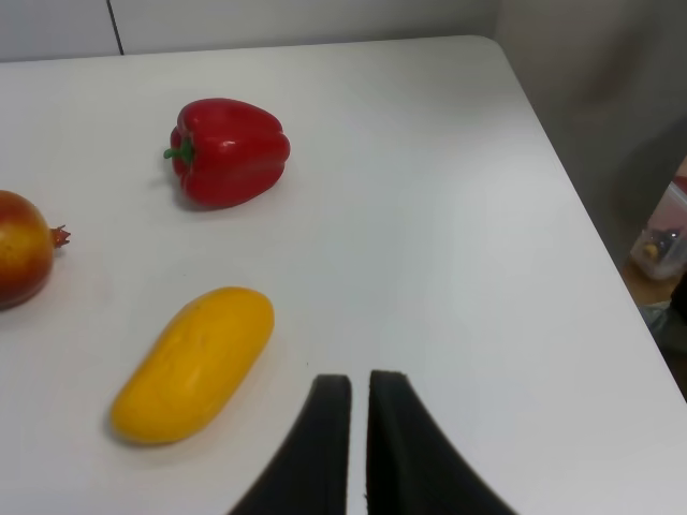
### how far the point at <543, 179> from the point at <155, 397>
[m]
They're about 0.367 metres apart.

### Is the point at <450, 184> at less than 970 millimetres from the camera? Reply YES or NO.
YES

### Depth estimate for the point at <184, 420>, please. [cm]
Looks like 37.8 centimetres.

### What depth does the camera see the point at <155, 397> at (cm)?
About 37.5 centimetres.

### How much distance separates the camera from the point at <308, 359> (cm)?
Close to 43.9 centimetres.

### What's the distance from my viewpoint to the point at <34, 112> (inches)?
About 23.9 inches from the camera.

